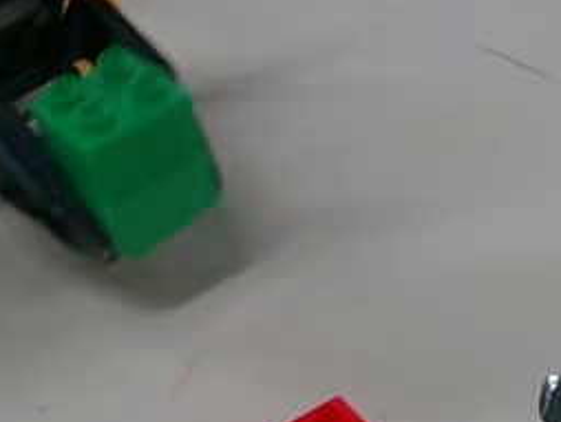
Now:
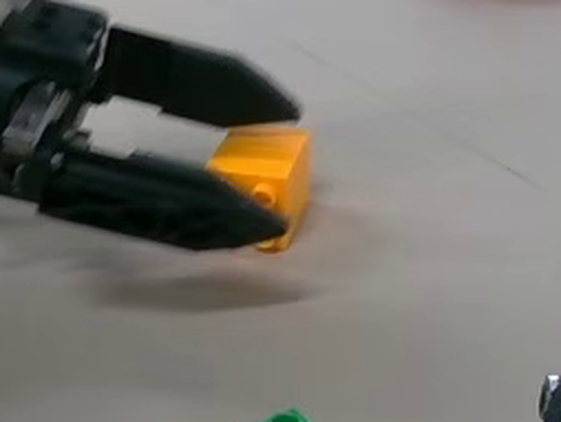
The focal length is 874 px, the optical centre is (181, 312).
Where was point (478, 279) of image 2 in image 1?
[359, 103]
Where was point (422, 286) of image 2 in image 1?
[308, 115]
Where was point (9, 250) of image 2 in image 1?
out of view
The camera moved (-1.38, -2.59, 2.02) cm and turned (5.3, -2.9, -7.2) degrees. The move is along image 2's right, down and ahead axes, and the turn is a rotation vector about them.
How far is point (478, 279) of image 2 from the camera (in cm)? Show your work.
In image 1: (359, 103)
Lens distortion: small
Without the rotation = (359, 103) rotated by (-5.3, 2.9, 7.2) degrees = (422, 211)
Disparity in y = 211 - 279 = -68 px
Pixels from centre = 211 - 312 = -101 px
Depth = (focal length × move down - pixels from centre × move ahead) / disparity = (874 × (-2.59) - (-101) × 2.02) / (-68) = (-2263.66 - (-204.02)) / (-68) = -2059.64 / (-68) = 30.3 cm
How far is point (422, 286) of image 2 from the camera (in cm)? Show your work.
In image 1: (308, 115)
Lens distortion: small
Without the rotation = (308, 115) rotated by (-5.3, 2.9, 7.2) degrees = (370, 217)
Disparity in y = 217 - 286 = -69 px
Pixels from centre = 217 - 312 = -95 px
Depth = (focal length × move down - pixels from centre × move ahead) / disparity = (874 × (-2.59) - (-95) × 2.02) / (-69) = (-2263.66 - (-191.9)) / (-69) = -2071.76 / (-69) = 30.0 cm
